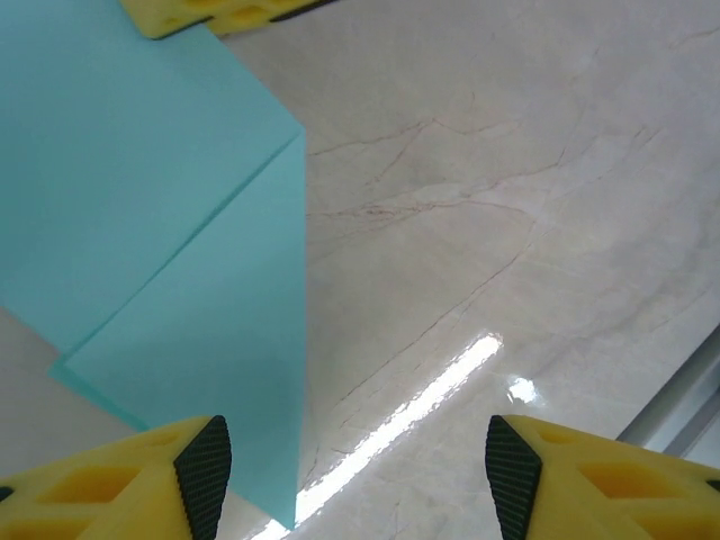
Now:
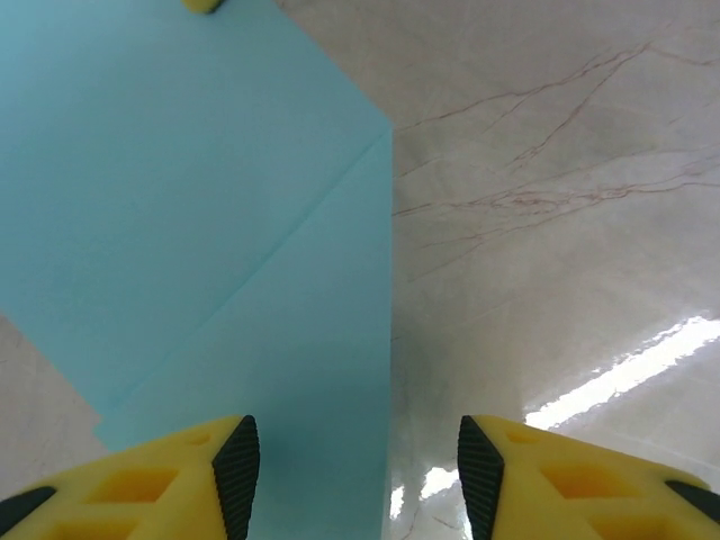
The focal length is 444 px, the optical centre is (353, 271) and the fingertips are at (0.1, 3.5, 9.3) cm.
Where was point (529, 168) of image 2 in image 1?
[374, 190]
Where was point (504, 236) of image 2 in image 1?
[363, 235]
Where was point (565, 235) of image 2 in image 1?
[400, 234]
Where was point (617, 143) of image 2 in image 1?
[424, 176]
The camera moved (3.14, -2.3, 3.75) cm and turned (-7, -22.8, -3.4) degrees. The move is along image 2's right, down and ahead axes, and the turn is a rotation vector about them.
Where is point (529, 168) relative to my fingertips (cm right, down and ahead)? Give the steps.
In image 1: (374, 190)
Lens distortion: small
Without the rotation = (374, 190) rotated by (7, 22.8, 3.4) degrees = (577, 127)
Disparity in x = 577 - 529 = 48 px
Pixels from centre = 577 - 353 = 224 px
Depth = (focal length · move right - pixels from centre · move ahead) / disparity = (444 · 3.14 - 224 · 3.75) / 48 = (1394.16 - 840) / 48 = 554.16 / 48 = 11.5 cm
Right of the camera = (x - centre x) · depth / focal length = (529 - 353) · 11.5 / 444 = 4.6 cm
Down from the camera = (y - centre y) · depth / focal length = (168 - 271) · 11.5 / 444 = -2.7 cm
Offset = (right, down, depth) - fingertips = (4.6, -2.7, 11.5) - (0.1, 3.5, 9.3) = (4.5, -6.2, 2.2) cm
Between the fingers? no
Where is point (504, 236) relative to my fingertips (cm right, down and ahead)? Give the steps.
In image 1: (363, 235)
Lens distortion: small
Without the rotation = (363, 235) rotated by (7, 22.8, 3.4) degrees = (558, 179)
Disparity in y = 179 - 236 = -57 px
Pixels from centre = 179 - 271 = -92 px
Depth = (focal length · move down - pixels from centre · move ahead) / disparity = (444 · (-2.3) - (-92) · 3.75) / (-57) = (-1021.2 - (-345)) / (-57) = -676.2 / (-57) = 11.9 cm
Right of the camera = (x - centre x) · depth / focal length = (504 - 353) · 11.9 / 444 = 4.0 cm
Down from the camera = (y - centre y) · depth / focal length = (236 - 271) · 11.9 / 444 = -0.9 cm
Offset = (right, down, depth) - fingertips = (4.0, -0.9, 11.9) - (0.1, 3.5, 9.3) = (3.9, -4.4, 2.6) cm
Between the fingers? no
